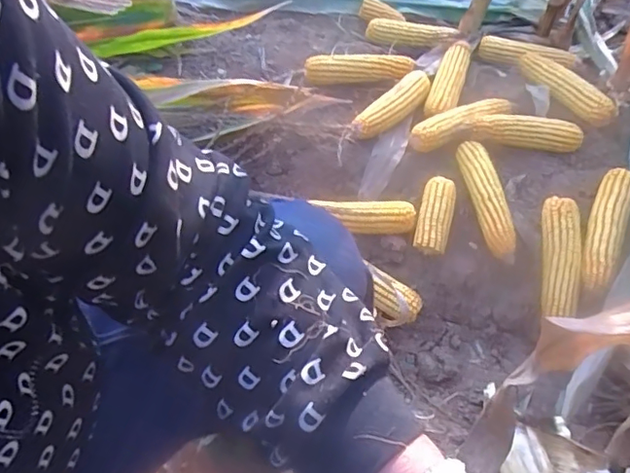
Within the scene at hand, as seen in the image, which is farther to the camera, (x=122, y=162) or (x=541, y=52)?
(x=541, y=52)

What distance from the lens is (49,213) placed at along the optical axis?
0.745 feet

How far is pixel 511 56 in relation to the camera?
110.6 cm

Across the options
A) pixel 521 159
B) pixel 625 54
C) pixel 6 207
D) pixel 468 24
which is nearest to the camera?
pixel 6 207

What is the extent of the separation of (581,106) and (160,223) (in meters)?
0.951

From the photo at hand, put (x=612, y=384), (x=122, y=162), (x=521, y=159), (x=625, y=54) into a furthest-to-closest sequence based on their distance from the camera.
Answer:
(x=625, y=54), (x=521, y=159), (x=612, y=384), (x=122, y=162)

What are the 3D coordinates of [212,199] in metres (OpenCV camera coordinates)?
(-0.058, -0.021, 0.306)

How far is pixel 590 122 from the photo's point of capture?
0.993 m

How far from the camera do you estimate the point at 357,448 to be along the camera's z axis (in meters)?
0.271

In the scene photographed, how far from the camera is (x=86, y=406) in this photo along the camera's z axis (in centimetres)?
34.1

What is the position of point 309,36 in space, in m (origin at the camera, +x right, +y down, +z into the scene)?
(-0.012, -0.453, 1.227)

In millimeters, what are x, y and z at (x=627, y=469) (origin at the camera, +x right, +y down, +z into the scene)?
(396, 295, 685)

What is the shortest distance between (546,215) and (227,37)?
2.447ft

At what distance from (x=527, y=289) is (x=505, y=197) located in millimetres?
151

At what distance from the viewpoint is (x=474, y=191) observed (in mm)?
884

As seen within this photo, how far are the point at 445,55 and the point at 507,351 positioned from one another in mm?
585

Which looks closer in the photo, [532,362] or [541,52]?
[532,362]

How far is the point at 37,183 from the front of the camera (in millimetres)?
219

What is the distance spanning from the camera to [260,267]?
1.009ft

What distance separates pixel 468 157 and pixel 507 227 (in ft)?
0.461

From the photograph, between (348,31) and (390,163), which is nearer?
(390,163)

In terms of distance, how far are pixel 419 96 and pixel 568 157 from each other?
28.6 cm

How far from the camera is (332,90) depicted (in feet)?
3.365
